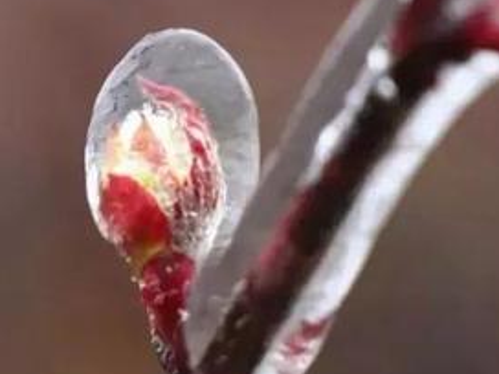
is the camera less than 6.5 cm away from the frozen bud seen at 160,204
no
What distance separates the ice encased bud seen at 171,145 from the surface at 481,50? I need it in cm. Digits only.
2.6
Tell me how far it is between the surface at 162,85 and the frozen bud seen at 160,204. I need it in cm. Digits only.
0.8
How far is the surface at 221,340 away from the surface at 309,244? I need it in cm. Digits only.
0.9
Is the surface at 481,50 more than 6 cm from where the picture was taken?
yes
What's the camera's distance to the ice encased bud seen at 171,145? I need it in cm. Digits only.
12.2
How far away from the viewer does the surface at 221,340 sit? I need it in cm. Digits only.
11.4
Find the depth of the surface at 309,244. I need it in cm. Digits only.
10.8
